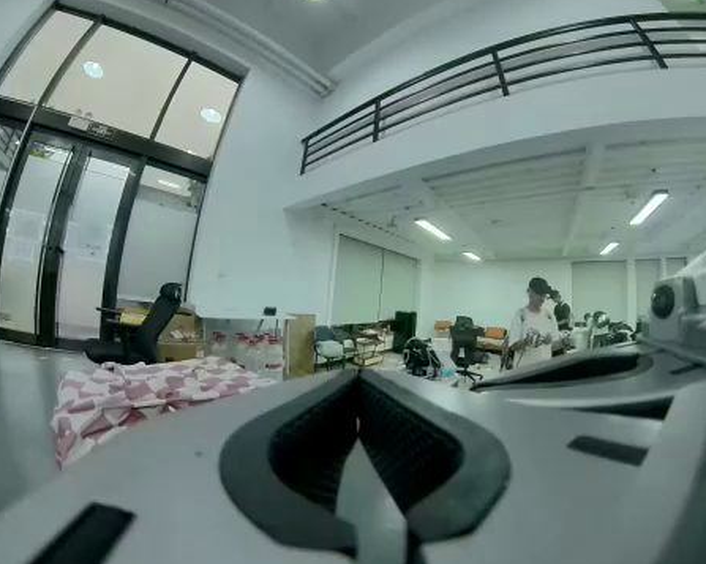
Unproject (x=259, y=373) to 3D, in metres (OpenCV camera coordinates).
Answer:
(-1.059, 1.064, 2.590)

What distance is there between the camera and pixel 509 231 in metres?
4.085

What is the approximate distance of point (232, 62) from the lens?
2.658 metres

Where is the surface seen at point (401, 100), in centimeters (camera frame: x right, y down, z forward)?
(59.7, -219.2, 237.6)

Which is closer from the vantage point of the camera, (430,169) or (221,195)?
(430,169)

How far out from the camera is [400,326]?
5962mm

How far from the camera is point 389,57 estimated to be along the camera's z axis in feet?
8.916

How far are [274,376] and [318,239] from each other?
2.436 m

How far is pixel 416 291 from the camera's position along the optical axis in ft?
22.899

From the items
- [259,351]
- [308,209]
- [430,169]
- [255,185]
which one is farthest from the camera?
[308,209]

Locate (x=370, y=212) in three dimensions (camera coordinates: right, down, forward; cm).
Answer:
(32.1, -128.3, 426.6)

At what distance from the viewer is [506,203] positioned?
2.978 meters

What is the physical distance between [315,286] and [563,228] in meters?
4.695

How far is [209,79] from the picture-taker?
2658 millimetres

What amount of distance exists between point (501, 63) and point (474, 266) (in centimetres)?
560.2

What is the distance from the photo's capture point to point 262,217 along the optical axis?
11.105 ft

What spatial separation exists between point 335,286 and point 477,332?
2.726 meters

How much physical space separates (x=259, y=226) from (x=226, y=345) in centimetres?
174.6

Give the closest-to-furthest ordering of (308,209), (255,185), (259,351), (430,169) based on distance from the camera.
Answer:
(430,169)
(259,351)
(255,185)
(308,209)

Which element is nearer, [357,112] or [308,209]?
[357,112]

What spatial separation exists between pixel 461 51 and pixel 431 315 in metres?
6.642

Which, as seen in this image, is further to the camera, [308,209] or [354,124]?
[308,209]

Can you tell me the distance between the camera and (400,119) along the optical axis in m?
2.387
